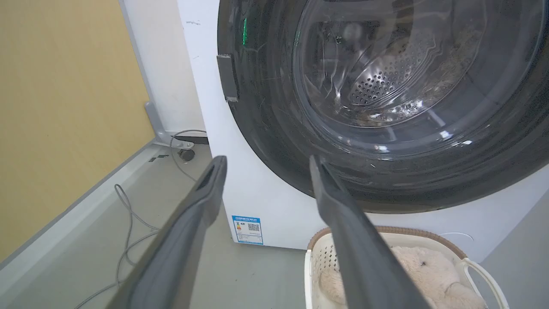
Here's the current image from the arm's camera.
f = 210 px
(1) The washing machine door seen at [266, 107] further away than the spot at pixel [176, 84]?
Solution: no
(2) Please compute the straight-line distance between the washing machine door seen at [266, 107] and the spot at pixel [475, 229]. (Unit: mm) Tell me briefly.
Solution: Somewhere around 490mm.
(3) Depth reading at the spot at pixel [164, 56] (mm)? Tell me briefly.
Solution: Depth: 850mm.
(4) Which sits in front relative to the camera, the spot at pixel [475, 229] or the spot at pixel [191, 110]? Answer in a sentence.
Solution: The spot at pixel [475, 229] sits closer.
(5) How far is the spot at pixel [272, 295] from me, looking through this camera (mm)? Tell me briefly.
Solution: Somewhere near 475mm.
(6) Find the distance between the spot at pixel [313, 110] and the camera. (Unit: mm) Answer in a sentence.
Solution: That's 347mm.
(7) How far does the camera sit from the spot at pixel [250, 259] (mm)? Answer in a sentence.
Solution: I'd say 552mm.
